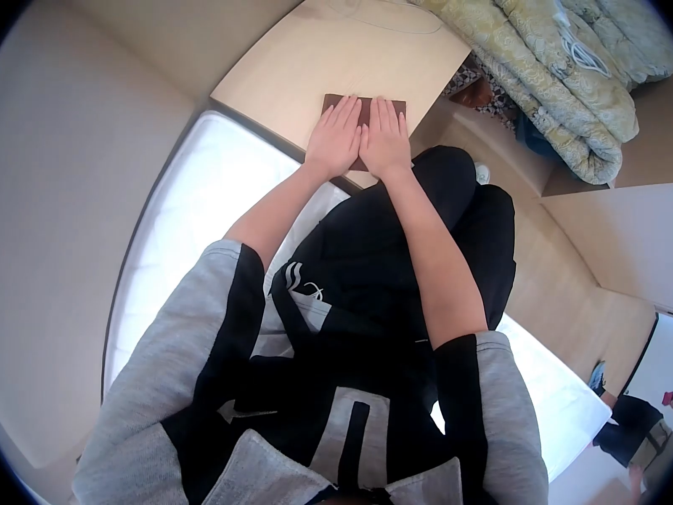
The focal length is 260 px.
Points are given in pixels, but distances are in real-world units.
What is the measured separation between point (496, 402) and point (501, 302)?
1.111 feet

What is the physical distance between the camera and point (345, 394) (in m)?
0.215

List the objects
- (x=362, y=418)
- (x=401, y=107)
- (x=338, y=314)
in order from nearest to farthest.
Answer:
1. (x=362, y=418)
2. (x=338, y=314)
3. (x=401, y=107)

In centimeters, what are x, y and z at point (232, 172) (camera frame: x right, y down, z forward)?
(-19.8, -15.0, 44.8)

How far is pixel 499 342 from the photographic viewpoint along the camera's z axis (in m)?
0.198

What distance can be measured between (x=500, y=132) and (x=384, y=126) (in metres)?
0.773

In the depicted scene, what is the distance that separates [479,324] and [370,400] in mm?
127

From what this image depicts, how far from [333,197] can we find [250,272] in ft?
0.848

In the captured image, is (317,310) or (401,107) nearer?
(317,310)

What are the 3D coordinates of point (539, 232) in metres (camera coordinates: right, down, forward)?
(0.942, -0.087, 0.927)

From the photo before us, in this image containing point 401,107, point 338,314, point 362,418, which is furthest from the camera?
point 401,107

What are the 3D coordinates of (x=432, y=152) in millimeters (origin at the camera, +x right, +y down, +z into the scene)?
(171, -178, 413)

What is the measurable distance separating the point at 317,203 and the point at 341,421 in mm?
360

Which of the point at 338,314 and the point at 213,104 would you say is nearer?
the point at 338,314

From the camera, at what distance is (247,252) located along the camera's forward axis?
239mm

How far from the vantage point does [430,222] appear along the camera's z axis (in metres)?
0.288

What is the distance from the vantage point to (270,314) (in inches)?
14.98

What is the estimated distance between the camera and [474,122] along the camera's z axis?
2.726 feet

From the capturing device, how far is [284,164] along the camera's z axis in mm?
450

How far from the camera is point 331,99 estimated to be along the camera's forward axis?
0.419 meters

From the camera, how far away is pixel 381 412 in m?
0.204

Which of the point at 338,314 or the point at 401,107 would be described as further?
the point at 401,107

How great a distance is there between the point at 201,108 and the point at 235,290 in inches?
18.53
